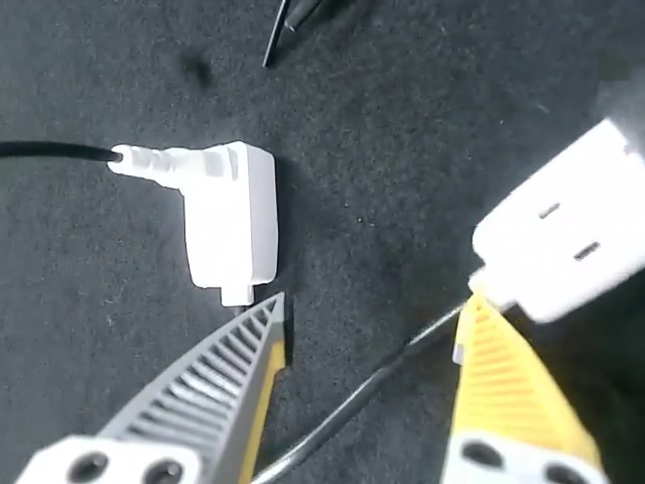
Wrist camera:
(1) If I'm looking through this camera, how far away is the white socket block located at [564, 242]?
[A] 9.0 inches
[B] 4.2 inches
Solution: B
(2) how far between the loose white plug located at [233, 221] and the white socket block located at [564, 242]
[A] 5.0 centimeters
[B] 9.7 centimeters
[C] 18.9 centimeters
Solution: B
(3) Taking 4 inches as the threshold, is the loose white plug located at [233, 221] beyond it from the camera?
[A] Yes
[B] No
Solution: A
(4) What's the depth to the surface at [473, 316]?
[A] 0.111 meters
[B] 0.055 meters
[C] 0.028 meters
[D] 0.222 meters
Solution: A
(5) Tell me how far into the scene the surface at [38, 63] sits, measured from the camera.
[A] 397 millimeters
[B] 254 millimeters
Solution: B
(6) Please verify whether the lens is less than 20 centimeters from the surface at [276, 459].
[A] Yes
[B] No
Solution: A
